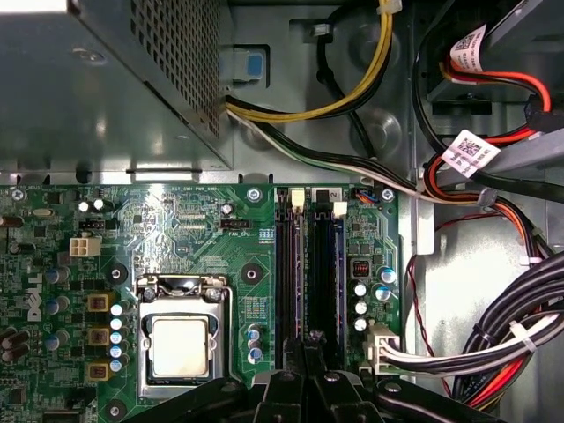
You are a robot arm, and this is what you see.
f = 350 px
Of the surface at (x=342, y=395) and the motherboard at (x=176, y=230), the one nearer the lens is the surface at (x=342, y=395).
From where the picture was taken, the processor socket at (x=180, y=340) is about 18.5 centimetres away.
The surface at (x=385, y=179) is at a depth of 18.2 centimetres.
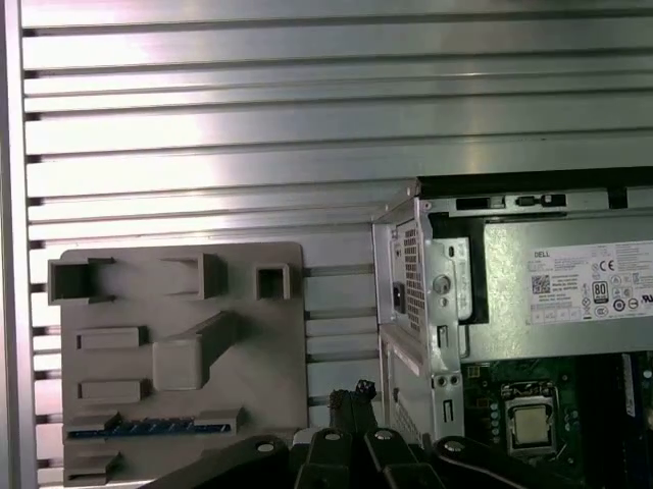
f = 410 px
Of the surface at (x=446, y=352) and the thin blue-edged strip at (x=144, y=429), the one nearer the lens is the surface at (x=446, y=352).
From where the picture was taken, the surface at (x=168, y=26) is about 37.8 centimetres away.
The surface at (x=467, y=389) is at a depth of 36.1 centimetres.
